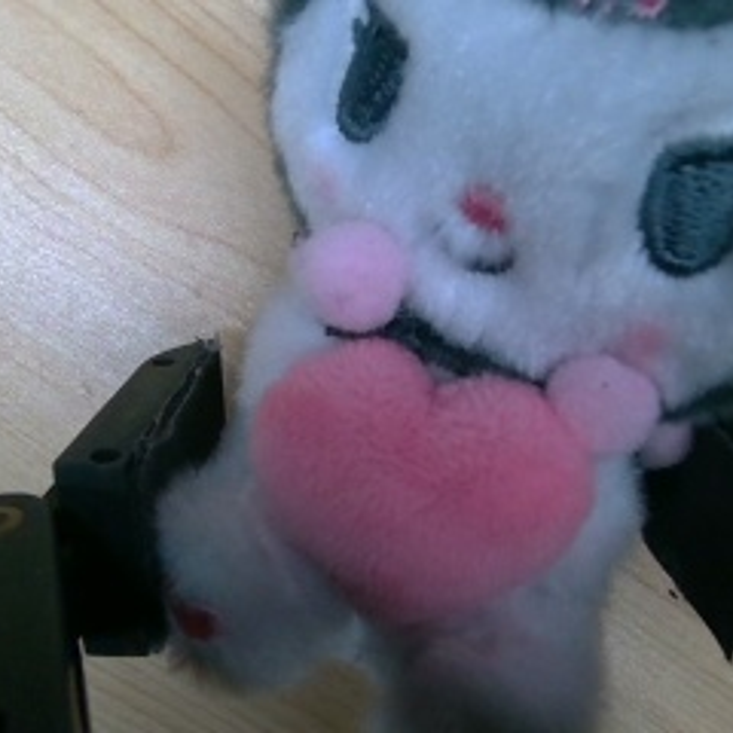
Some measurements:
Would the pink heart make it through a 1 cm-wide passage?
No

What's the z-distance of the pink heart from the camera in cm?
5.8

